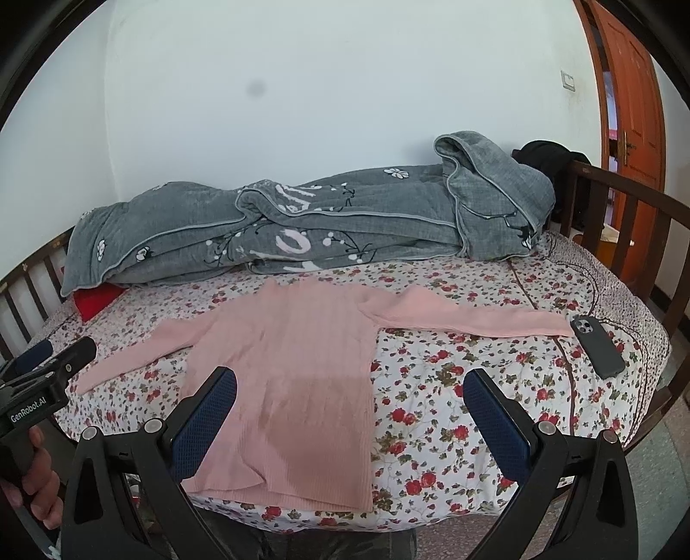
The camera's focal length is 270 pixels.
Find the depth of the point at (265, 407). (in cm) Approx. 34.1 centimeters
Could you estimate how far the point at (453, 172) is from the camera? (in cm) Approx. 65.6 centimeters
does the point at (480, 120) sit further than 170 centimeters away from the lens No
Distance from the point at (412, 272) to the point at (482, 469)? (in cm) Approx. 48.6 centimeters
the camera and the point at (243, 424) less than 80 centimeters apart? Yes
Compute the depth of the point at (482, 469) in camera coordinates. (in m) Approx. 0.243 meters
